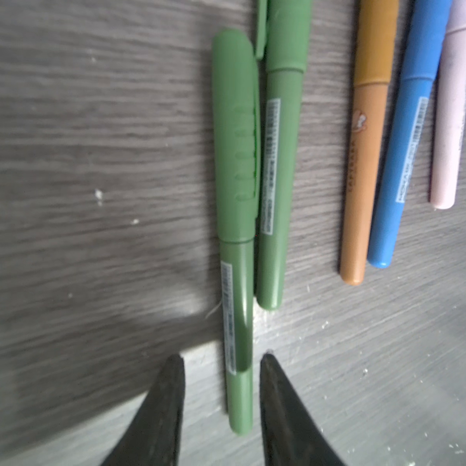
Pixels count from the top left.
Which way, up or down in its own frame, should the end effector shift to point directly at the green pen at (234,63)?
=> For pointing at the green pen at (234,63), the required vertical shift in the end effector's frame is up.
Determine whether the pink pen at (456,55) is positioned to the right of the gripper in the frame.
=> Yes
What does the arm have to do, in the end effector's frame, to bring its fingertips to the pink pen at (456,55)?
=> The fingertips will meet the pink pen at (456,55) after a gripper-frame move of 11.5 centimeters right, 9.9 centimeters up and 8.3 centimeters forward.
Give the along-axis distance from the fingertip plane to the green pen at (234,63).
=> Ignoring sideways offset, the green pen at (234,63) is ahead of the fingertips along the gripper's pointing direction by 2.4 centimeters.
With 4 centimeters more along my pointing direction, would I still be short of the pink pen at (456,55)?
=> Yes
